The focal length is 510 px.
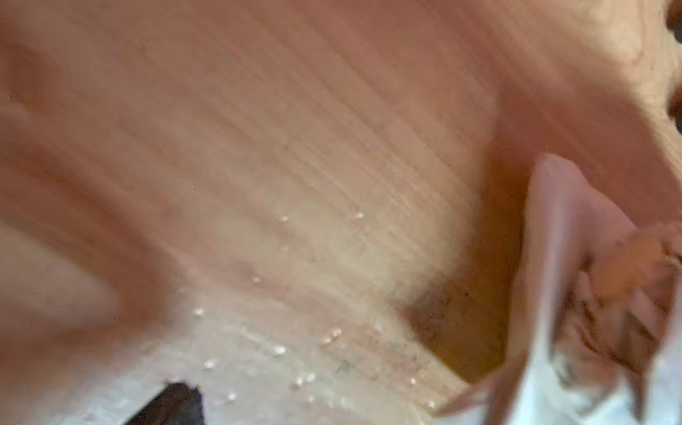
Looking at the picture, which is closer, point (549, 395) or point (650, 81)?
point (549, 395)

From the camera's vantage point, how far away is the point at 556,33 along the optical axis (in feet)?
0.473

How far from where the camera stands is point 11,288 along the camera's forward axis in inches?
4.22

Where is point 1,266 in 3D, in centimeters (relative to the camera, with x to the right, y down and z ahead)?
(-5.7, 0.7, 10.6)

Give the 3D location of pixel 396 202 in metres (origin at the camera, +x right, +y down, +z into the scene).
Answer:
(0.015, -0.003, 0.135)

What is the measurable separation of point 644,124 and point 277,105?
14.0 centimetres

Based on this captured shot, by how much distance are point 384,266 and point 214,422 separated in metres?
0.049

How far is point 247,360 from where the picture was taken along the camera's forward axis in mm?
130

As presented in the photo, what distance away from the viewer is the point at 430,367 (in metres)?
0.154

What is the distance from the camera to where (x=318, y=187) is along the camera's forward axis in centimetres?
12.5

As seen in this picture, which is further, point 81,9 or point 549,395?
point 549,395

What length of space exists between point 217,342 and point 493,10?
10.4 cm

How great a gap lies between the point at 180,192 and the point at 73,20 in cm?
3.5

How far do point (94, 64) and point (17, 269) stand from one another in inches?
1.43

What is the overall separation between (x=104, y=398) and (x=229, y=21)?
74 mm

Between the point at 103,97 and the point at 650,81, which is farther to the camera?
the point at 650,81

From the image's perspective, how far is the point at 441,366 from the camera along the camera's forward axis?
0.512 feet

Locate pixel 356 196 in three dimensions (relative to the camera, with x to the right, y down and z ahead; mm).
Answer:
(5, -4, 130)

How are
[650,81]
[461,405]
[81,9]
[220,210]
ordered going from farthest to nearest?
[650,81], [461,405], [220,210], [81,9]

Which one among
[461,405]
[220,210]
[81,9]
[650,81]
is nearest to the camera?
[81,9]

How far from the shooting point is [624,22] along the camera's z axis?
0.156 meters

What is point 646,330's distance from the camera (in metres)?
0.124

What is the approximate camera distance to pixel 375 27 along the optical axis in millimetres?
120
